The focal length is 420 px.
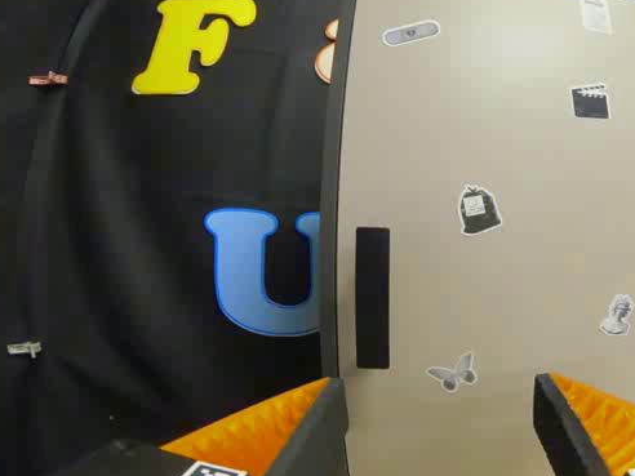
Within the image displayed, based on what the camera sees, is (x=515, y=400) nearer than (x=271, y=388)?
Yes

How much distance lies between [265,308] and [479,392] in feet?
1.958

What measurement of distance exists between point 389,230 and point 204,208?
0.645 metres

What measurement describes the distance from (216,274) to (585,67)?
82.3cm

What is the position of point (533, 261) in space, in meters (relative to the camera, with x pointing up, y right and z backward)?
(-0.031, 0.207, -0.361)

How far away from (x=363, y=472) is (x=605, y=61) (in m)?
0.602

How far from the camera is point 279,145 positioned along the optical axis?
0.916 metres

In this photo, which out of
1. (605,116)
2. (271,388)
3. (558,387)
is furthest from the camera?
(271,388)

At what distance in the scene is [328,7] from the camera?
946 millimetres

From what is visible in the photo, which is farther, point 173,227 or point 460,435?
point 173,227

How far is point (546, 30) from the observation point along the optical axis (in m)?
0.351

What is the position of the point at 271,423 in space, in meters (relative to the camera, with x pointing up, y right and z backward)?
(-0.069, -0.019, -0.124)

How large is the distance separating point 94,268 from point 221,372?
40.5 centimetres

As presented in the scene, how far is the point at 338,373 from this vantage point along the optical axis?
400mm

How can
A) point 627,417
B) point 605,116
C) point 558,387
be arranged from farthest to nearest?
1. point 605,116
2. point 558,387
3. point 627,417

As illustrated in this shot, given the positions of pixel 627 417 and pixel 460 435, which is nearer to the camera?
pixel 627 417

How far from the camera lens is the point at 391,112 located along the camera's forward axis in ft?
1.269

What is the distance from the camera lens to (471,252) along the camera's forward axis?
1.226 ft

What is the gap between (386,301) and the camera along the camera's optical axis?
0.363 m

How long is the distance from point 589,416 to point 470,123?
34.3cm

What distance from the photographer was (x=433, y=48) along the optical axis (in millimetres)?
378

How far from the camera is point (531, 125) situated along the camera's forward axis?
1.176 feet

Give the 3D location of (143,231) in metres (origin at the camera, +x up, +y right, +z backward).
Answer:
(0.005, -0.412, -0.915)
